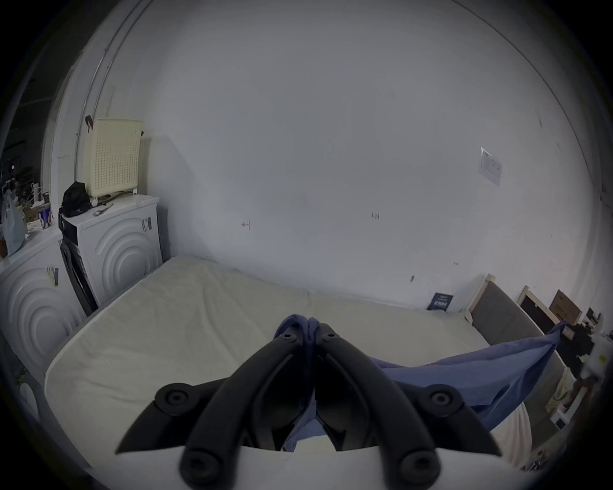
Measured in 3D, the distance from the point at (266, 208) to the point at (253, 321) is 54.9cm.
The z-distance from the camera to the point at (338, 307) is 86.4cm.
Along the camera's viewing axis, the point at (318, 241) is 92.6cm out.
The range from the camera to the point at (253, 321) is 66.3cm.
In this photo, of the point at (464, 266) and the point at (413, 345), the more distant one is the point at (464, 266).
